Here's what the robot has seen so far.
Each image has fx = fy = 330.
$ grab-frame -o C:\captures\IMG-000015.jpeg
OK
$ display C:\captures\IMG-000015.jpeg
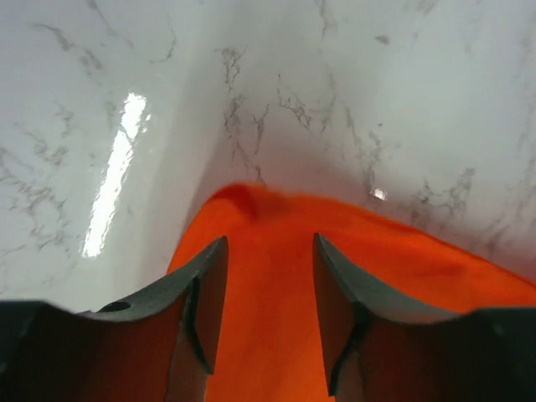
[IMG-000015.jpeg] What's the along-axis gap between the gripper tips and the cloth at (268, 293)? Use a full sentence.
Counting only the direction the gripper points, the cloth at (268, 293) is ahead of the jaw tips by 1.2 inches.

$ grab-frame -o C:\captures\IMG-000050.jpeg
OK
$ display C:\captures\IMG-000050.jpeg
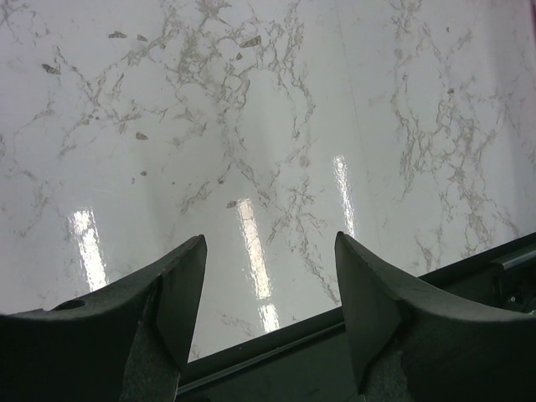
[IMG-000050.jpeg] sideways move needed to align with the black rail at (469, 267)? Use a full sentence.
To line the gripper up with the black rail at (469, 267), it needs to move 10.8 inches right.

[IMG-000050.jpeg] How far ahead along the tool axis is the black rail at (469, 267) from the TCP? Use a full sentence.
Moving straight along its axis, the tool tip reaches the level of the black rail at (469, 267) after 5.3 inches.

